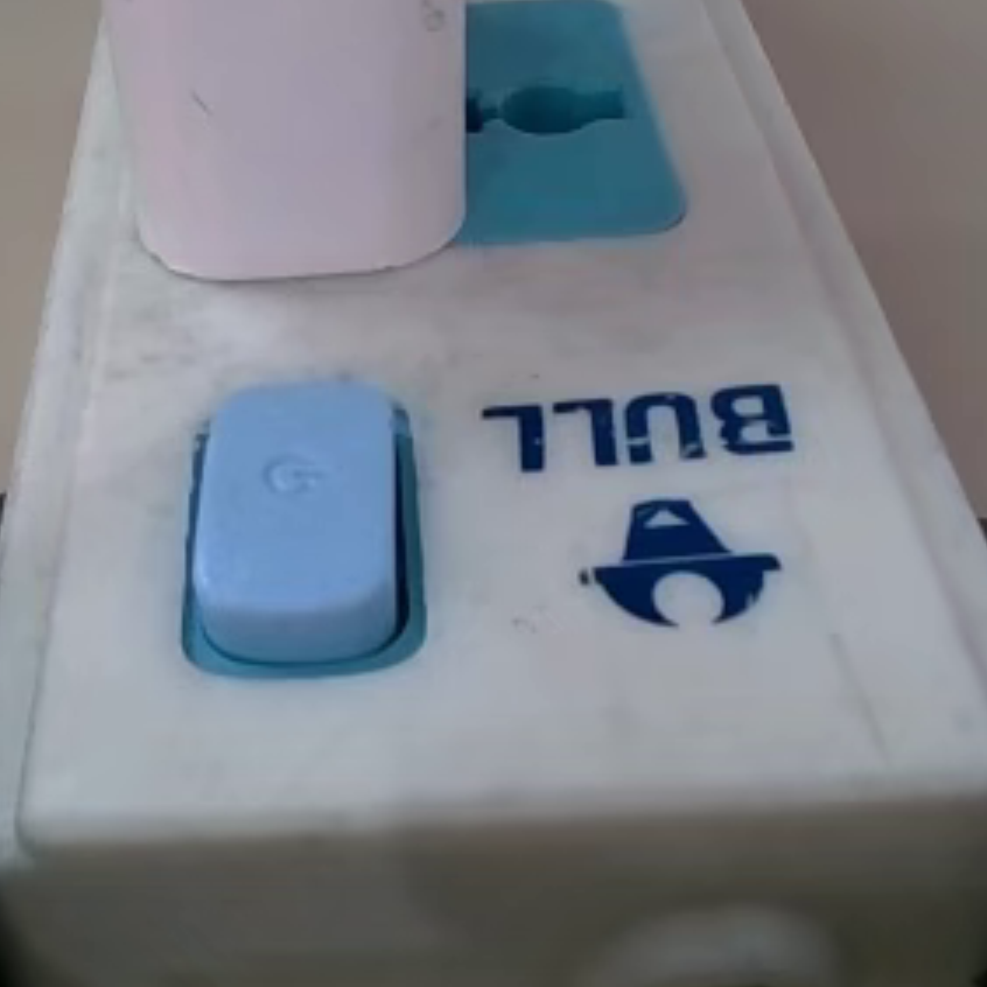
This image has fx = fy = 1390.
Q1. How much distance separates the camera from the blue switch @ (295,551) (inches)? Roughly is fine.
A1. 3

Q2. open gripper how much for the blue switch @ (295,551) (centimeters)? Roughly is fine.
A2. 1

